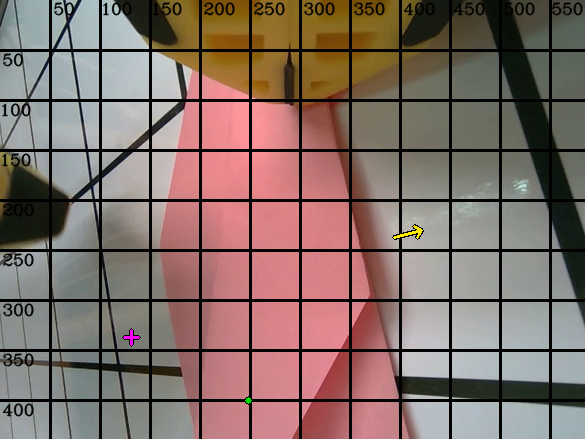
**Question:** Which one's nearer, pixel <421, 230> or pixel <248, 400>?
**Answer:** pixel <421, 230>

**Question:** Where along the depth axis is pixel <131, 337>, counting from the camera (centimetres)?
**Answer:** 17.5

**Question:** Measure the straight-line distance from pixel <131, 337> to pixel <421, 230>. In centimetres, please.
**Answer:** 15.5

